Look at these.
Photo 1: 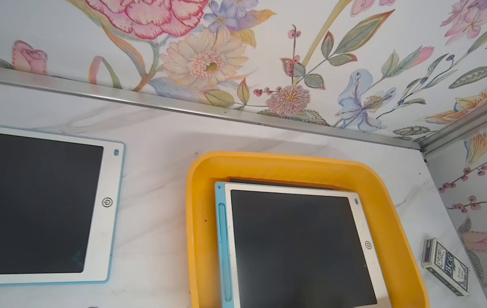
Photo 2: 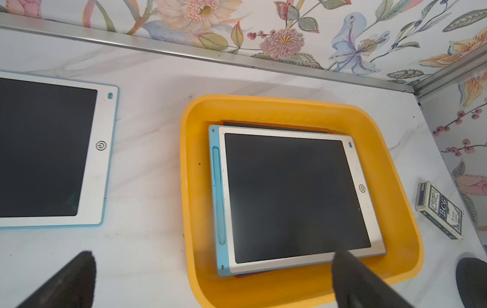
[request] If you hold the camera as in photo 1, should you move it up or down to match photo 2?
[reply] down
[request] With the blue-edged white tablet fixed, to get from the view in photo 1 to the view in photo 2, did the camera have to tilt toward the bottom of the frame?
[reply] yes
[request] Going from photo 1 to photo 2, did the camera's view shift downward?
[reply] yes
